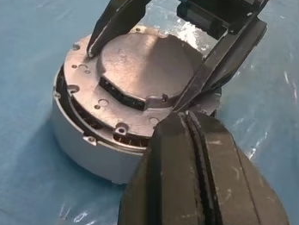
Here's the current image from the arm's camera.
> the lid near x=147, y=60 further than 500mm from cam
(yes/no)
No
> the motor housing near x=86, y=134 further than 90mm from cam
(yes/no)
Yes
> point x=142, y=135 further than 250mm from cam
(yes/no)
No
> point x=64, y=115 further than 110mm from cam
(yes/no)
Yes
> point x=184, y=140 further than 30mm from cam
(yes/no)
Yes
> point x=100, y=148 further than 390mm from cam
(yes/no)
No
